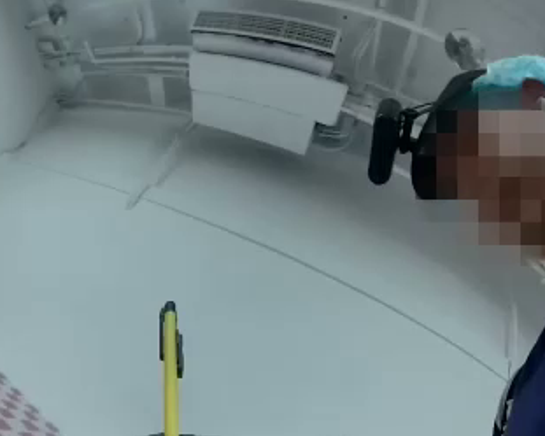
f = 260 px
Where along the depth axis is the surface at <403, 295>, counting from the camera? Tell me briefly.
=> Somewhere near 1.47 m.
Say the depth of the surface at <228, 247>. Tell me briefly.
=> Looks like 1.45 m.
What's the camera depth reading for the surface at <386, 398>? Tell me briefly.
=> 1.06 m.
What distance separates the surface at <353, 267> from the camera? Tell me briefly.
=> Roughly 1.52 m from the viewpoint.
